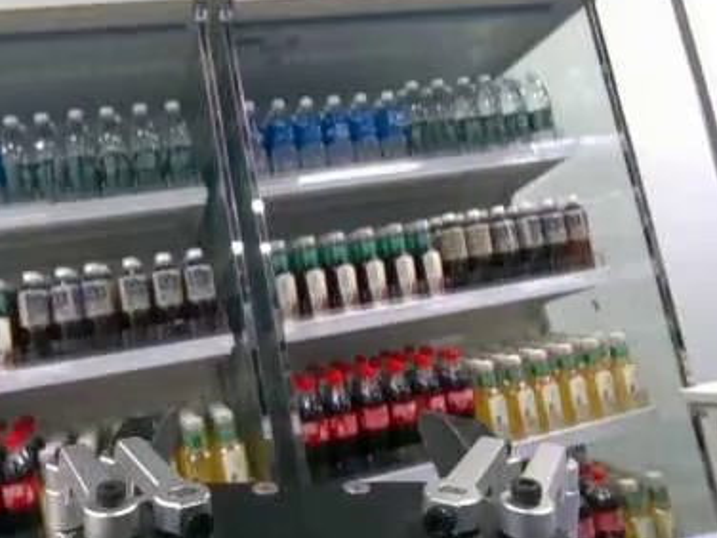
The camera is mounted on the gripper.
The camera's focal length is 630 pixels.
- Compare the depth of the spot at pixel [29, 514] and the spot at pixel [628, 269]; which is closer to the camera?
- The spot at pixel [29, 514].
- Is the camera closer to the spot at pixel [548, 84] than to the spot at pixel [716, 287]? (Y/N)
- Y.
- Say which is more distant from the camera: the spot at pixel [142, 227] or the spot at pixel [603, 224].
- The spot at pixel [603, 224].
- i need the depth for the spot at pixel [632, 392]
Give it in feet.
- 5.4 feet.
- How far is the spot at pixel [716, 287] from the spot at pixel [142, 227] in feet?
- 7.0 feet.
